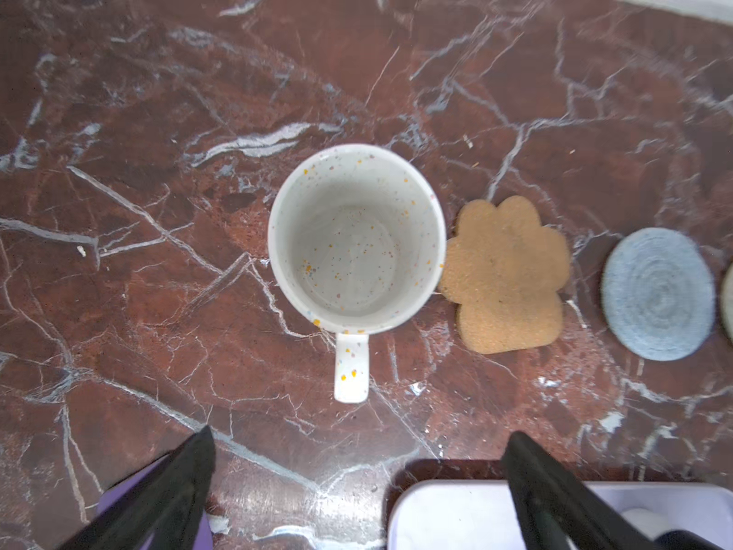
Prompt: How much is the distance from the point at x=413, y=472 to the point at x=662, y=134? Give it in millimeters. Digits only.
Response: 365

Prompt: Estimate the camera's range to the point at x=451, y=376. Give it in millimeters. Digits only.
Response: 259

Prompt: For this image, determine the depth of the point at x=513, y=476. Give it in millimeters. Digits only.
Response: 92

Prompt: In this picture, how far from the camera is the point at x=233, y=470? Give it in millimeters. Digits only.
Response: 234

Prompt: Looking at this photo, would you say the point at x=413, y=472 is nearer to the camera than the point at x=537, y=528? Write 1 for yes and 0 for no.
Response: 0

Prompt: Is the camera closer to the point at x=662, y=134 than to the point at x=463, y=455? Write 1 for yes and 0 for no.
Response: 0

